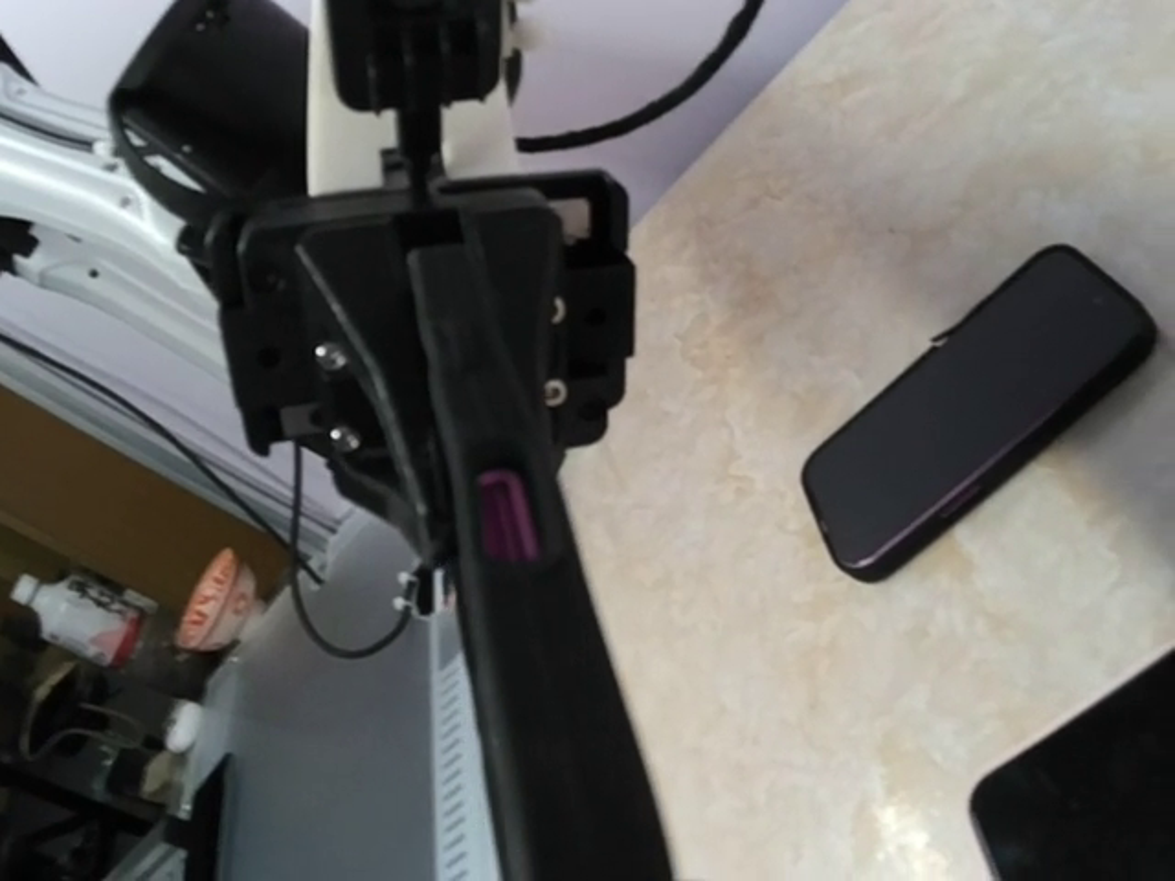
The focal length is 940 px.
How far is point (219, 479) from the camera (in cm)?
79.3
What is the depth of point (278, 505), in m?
0.86
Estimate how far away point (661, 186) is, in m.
0.73
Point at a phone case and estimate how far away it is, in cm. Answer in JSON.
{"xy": [535, 626], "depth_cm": 8.6}
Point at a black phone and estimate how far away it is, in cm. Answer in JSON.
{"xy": [973, 413], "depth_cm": 34.3}
